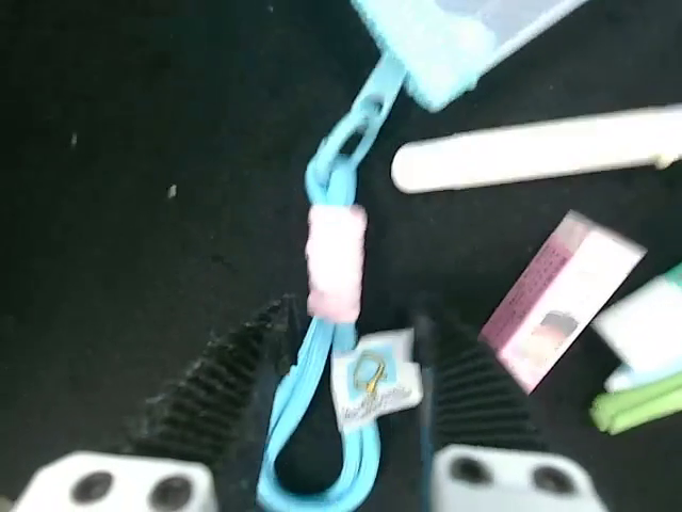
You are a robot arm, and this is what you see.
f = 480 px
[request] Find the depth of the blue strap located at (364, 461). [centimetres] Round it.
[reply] 16
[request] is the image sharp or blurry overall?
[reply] It's fairly soft and blurry, with the bright objects looking washed out.
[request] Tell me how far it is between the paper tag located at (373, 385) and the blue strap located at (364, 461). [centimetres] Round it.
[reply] 3
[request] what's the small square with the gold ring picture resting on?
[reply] It's resting on the lower loop of the light blue strap.
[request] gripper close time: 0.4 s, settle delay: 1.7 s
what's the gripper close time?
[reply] The gripper close time is 0.4 s.
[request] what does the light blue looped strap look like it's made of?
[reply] It looks like a soft, flexible rubber or silicone-type plastic.
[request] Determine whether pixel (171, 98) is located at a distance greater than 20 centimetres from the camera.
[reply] No
